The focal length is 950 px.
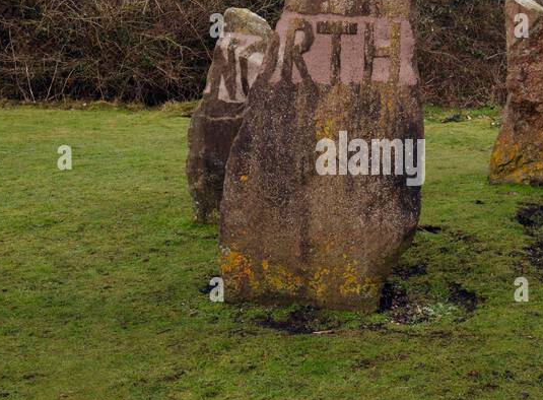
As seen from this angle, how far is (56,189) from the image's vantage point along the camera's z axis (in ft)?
31.1

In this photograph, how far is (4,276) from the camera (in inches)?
272

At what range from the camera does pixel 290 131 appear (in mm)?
6085

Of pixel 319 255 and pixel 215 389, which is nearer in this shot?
pixel 215 389

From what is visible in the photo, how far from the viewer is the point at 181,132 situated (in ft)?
43.5

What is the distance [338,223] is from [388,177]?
44 cm

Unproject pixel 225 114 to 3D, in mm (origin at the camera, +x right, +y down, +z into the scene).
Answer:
(-375, -721, 8119)

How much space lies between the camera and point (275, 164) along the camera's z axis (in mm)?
6110

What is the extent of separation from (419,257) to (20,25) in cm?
1108

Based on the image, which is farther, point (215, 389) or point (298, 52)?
point (298, 52)

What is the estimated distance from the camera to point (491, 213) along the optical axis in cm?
837

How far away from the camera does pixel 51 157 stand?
11.1m

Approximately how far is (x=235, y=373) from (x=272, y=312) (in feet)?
3.11

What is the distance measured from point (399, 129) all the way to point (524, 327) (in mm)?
1453

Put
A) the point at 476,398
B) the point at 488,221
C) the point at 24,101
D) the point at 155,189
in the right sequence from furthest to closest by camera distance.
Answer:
the point at 24,101 > the point at 155,189 > the point at 488,221 > the point at 476,398

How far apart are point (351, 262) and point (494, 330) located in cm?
99

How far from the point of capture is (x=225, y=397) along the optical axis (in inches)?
194

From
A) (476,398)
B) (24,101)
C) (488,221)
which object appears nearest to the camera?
(476,398)

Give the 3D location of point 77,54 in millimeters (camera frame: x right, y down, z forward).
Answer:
(-3180, -2412, 16248)

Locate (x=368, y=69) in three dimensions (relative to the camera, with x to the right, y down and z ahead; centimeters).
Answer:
(62, -82, 600)

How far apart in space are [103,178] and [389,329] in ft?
16.5

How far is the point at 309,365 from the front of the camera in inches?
208

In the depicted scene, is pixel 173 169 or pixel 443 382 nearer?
pixel 443 382
